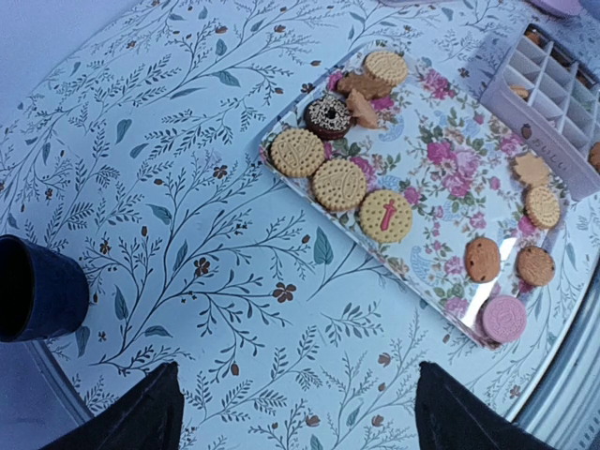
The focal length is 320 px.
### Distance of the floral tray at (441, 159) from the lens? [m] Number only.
0.292

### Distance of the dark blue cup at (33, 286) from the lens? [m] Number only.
0.182

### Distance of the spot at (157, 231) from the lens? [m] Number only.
0.280

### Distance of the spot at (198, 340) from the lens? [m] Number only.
0.254

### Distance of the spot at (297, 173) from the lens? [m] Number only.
0.279

